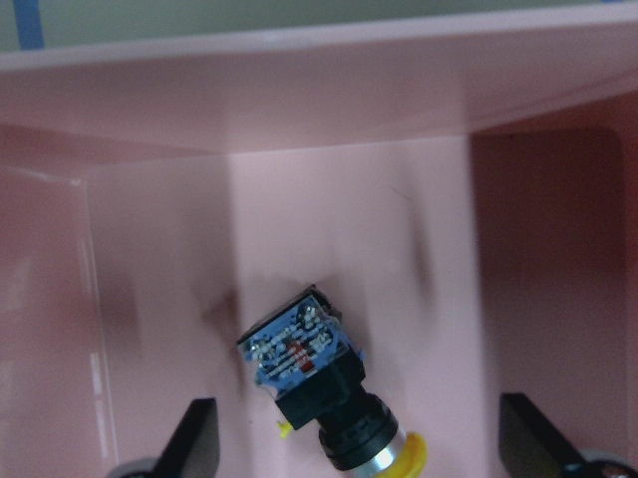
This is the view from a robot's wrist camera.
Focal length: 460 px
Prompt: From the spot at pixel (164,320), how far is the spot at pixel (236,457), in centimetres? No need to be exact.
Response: 7

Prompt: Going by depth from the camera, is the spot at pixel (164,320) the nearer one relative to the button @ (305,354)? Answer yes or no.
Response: No

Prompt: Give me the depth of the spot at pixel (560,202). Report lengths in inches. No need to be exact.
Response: 7

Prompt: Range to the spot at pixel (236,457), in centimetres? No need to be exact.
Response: 20

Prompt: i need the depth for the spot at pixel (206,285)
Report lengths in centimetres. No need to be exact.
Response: 19

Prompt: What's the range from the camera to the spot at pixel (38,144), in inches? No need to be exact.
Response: 6

